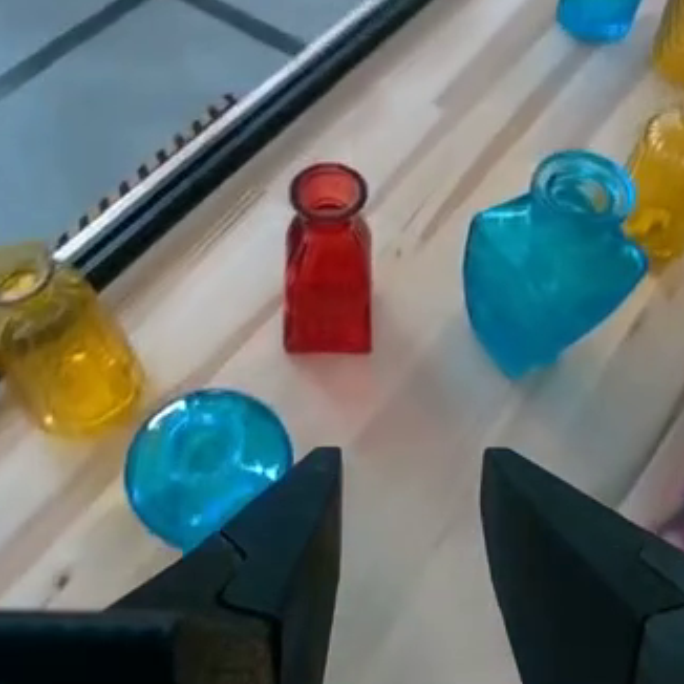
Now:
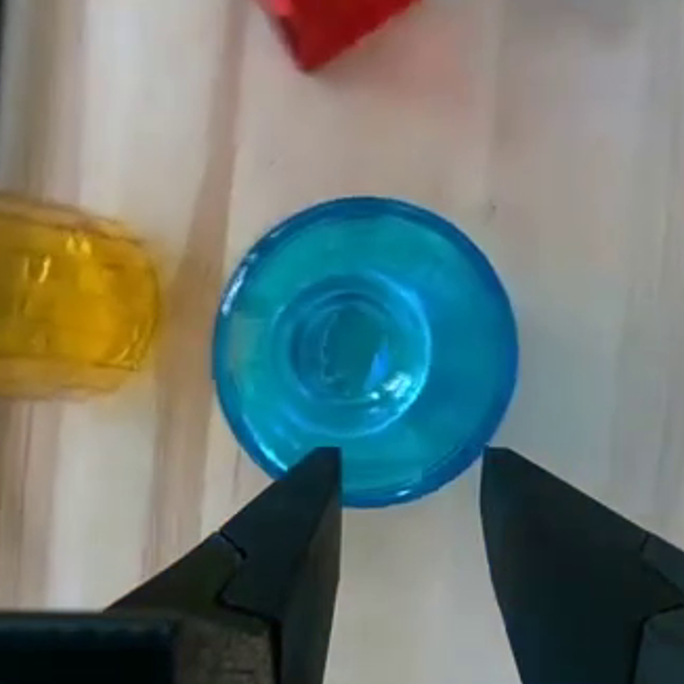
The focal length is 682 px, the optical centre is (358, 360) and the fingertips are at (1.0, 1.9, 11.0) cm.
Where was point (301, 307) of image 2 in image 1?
[196, 429]
